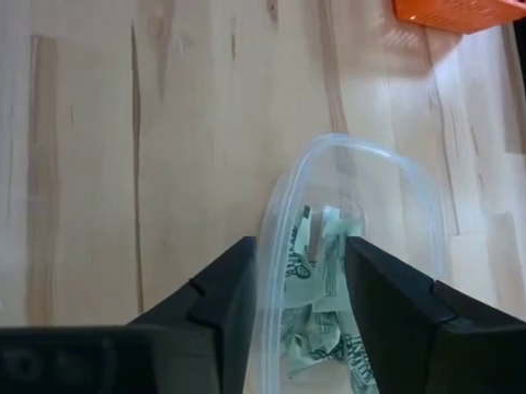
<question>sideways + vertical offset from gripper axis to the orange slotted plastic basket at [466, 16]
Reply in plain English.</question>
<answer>Shift 13.5 centimetres to the right and 8.8 centimetres up.</answer>
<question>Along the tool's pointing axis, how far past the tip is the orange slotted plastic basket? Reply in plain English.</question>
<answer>Around 20.6 centimetres to go.</answer>
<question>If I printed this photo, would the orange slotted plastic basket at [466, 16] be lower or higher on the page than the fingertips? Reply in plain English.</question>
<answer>The orange slotted plastic basket at [466, 16] is higher in the photo.</answer>
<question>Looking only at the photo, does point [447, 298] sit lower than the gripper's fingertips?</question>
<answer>Yes.</answer>
